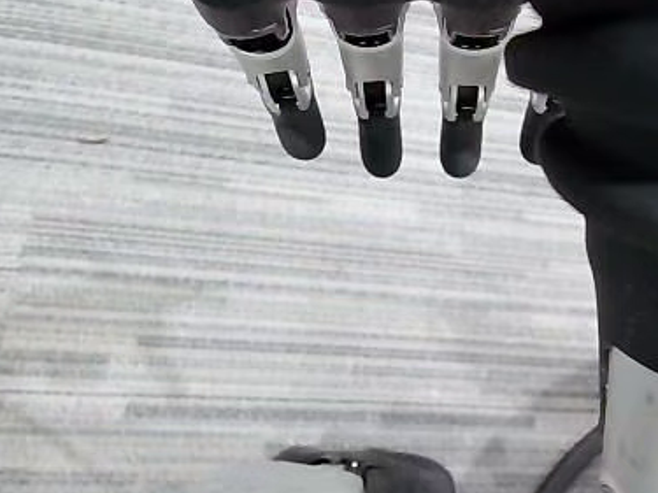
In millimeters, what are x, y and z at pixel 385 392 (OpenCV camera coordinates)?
(60, 158, 563)

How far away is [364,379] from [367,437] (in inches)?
2.40

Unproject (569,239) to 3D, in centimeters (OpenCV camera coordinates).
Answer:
(30.3, -1.1, 63.3)

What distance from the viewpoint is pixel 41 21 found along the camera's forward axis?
2.337ft

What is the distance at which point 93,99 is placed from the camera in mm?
680

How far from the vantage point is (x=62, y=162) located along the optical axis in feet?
2.138

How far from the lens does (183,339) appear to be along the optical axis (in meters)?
0.583

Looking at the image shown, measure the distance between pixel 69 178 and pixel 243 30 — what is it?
0.578 metres

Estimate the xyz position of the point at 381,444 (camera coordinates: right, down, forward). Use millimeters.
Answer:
(54, 209, 543)

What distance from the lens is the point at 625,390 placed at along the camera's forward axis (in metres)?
0.074

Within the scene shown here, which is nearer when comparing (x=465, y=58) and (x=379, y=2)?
(x=379, y=2)

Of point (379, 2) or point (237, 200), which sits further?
point (237, 200)

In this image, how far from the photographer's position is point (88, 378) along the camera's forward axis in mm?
569

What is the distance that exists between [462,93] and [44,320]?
1.778 ft

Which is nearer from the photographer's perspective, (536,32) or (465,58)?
(536,32)

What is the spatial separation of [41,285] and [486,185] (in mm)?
499

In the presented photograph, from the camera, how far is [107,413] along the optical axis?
0.557 m

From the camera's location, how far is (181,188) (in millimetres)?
644

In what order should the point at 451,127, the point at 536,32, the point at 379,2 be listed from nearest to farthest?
the point at 536,32
the point at 379,2
the point at 451,127

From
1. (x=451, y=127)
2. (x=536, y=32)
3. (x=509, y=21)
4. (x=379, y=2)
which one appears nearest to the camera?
(x=536, y=32)

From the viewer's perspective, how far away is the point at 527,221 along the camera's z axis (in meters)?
0.641

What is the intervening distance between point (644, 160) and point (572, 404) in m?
0.589

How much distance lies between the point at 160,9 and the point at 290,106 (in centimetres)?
63.2
